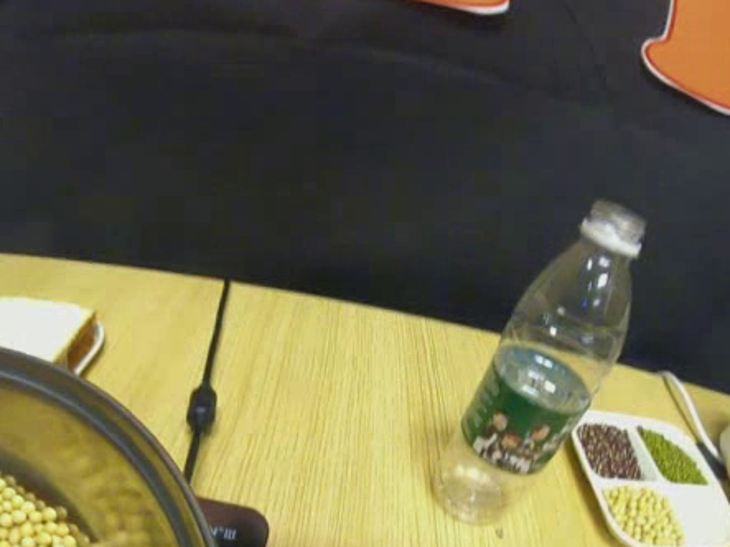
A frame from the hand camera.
camera depth of the surface at (513,234):
61.0 cm.
real distance the surface at (383,246) to the surface at (244,200):
16.1 cm.
the surface at (383,246) depth value:
61.7 cm.
measured depth of the surface at (414,135):
56.4 cm.
